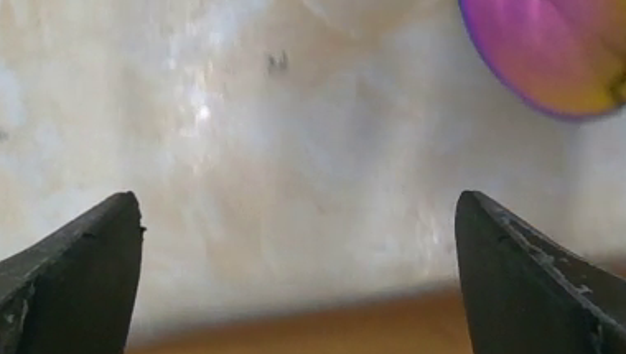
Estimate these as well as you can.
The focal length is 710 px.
How much farther from the camera is the surface at <611, 0> than the surface at <600, 335>?
=> 5.9 cm.
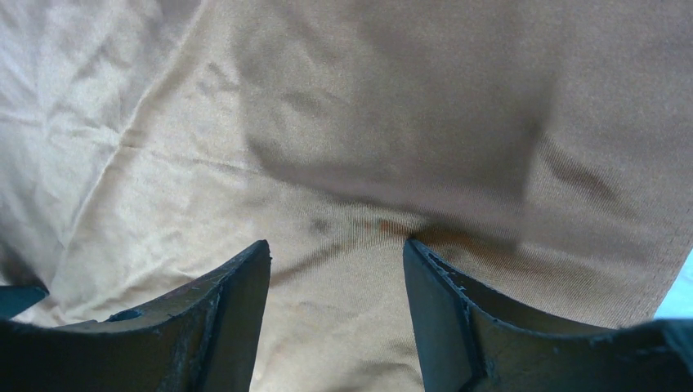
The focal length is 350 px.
How much farther from the camera is the surface at <123, 23> than the surface at <463, 286>?
=> 6.7 cm.
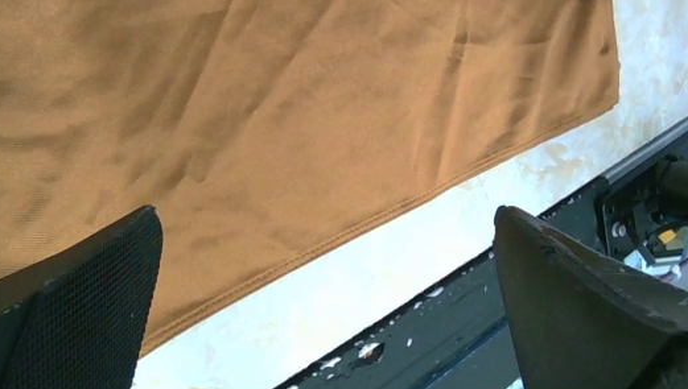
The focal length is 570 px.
How much farther from the camera is the surface at <247, 240> than the surface at <540, 369>?
=> 20.3 cm.
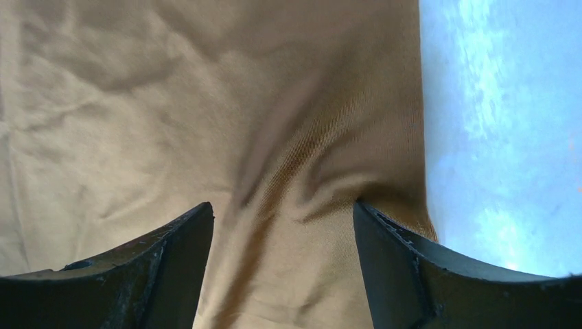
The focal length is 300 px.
How much farther from the camera is the surface at <318, 266> than the surface at <390, 165>?
=> 4.3 cm.
